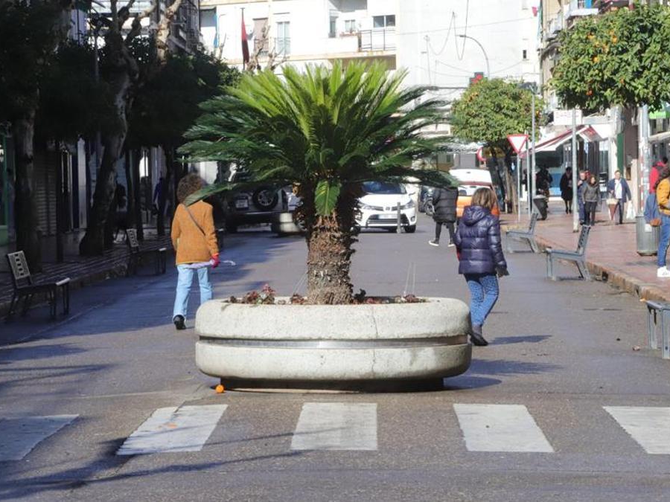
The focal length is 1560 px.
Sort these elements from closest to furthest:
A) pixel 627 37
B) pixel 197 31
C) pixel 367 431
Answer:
pixel 367 431 < pixel 627 37 < pixel 197 31

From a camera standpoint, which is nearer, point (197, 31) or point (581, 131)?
point (581, 131)

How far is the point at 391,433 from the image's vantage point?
941cm

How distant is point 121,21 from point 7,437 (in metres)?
24.3

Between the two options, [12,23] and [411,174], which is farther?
[12,23]

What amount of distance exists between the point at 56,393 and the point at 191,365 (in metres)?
1.97

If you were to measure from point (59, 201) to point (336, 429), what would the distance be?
28.6 metres

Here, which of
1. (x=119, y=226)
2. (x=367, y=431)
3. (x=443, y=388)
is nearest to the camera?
(x=367, y=431)

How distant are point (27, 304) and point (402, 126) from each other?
31.4 ft

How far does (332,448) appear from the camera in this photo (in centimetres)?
885

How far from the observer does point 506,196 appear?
67879 millimetres

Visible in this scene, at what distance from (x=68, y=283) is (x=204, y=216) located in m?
3.93

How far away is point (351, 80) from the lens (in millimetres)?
11508

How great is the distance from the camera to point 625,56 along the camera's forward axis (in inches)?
1067

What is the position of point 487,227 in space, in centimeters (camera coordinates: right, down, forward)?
(153, -23, 1556)

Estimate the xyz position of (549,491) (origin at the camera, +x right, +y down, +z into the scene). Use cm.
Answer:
(105, 119, 767)

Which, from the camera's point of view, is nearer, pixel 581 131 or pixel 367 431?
pixel 367 431

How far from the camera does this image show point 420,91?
12.2m

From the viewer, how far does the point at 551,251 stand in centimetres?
2539

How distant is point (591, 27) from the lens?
28.3 meters

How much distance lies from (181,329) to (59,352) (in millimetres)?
2035

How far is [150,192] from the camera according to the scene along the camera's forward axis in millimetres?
54309

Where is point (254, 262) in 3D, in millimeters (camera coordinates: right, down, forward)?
(-1595, 223, 31077)
